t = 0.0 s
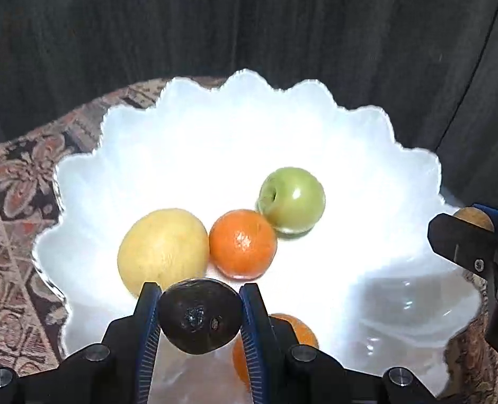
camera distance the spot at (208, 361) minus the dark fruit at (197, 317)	0.074 m.
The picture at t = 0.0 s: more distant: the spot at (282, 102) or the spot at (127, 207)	The spot at (282, 102).
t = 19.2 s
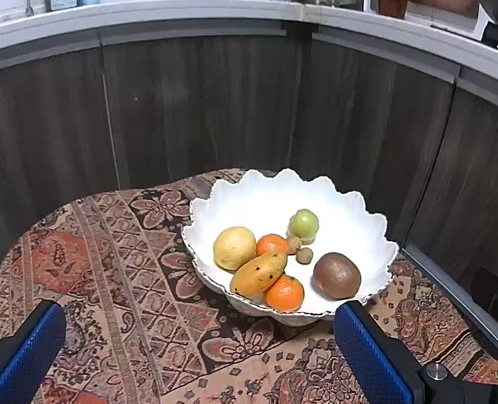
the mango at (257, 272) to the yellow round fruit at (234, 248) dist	0.062 m.
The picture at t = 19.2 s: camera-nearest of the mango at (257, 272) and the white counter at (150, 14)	The mango.
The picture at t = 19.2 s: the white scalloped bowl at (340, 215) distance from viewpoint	0.500 m.
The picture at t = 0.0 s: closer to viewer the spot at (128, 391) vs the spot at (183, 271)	The spot at (128, 391).
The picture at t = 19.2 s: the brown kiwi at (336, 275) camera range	0.379 m.
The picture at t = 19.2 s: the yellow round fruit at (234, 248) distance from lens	0.401 m.
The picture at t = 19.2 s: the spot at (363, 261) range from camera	0.435 m.
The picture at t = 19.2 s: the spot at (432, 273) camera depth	0.548 m.
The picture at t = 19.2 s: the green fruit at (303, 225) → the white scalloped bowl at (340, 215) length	0.076 m.
